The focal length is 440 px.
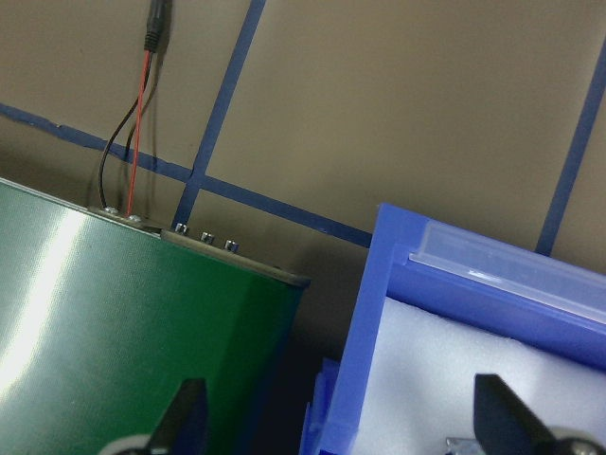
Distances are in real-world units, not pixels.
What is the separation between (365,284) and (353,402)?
0.06 m

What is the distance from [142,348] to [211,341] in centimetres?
3.7

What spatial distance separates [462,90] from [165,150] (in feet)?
0.68

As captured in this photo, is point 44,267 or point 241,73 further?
point 241,73

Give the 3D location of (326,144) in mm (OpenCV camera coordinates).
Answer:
(12, -54, 298)

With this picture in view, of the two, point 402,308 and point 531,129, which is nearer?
point 402,308

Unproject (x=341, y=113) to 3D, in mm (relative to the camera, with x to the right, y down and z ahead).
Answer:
(22, -76, 298)

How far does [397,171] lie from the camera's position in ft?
0.96

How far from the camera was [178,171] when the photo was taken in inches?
11.97

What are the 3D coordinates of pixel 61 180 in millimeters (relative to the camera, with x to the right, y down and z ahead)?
(-176, -31, 310)

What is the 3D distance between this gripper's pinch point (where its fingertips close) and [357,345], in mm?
24

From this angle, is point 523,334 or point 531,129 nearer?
point 523,334

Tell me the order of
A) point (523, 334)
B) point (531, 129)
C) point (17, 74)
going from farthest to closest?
point (17, 74) → point (531, 129) → point (523, 334)

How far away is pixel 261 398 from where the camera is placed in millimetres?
228

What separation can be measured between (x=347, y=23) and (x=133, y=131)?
6.55 inches

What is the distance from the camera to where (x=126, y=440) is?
0.742ft

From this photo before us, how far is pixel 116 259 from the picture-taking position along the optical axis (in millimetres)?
231

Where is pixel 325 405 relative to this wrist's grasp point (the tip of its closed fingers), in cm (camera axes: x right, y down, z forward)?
(-0.4, 1.3, 1.7)

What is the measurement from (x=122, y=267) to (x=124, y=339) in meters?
0.04

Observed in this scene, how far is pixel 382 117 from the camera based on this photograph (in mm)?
296

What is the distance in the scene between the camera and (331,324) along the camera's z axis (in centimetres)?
28.9

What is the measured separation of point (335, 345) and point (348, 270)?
0.164ft

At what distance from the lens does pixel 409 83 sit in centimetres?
29.6

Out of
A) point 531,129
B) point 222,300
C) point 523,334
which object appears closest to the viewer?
point 222,300

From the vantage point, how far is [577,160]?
11.24 inches

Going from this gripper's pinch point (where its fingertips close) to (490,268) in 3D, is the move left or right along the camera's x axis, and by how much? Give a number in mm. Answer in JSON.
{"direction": "right", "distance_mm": 83}

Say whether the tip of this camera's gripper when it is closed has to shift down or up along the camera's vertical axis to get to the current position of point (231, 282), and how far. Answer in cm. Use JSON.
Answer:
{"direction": "up", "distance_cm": 3.0}
